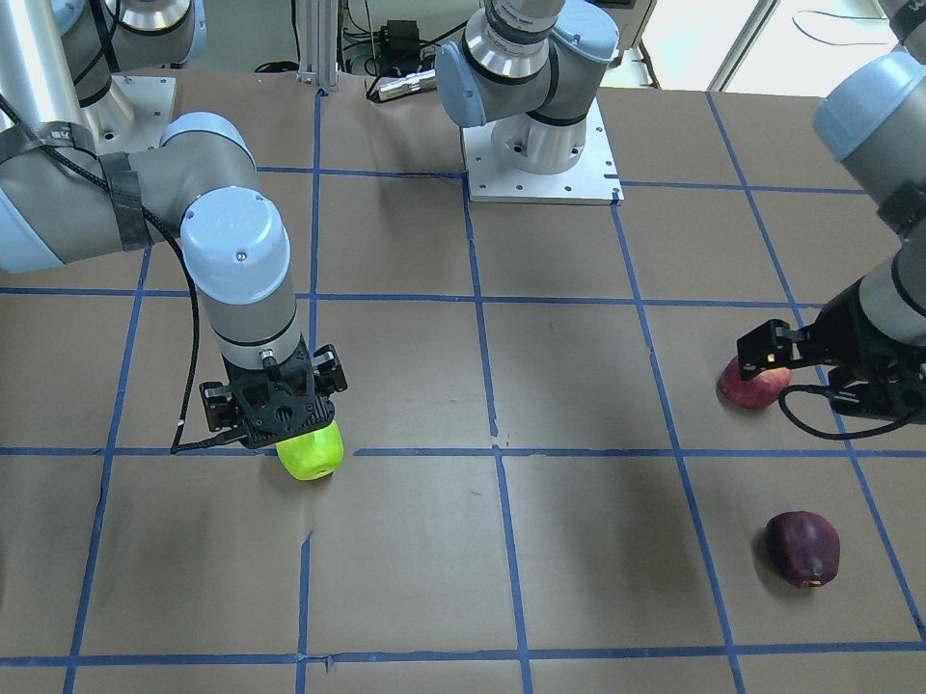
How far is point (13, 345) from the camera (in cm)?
90.7
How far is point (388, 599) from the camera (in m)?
0.77
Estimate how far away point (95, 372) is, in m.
0.90
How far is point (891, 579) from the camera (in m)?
0.81
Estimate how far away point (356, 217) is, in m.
1.05
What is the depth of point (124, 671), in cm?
71.8
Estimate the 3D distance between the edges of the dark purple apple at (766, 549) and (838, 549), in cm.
7.0
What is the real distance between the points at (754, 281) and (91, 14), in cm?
103.6
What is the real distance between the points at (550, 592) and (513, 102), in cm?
64.0
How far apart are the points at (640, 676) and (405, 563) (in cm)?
28.2
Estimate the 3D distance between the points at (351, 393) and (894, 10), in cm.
66.2
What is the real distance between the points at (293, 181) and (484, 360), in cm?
42.7
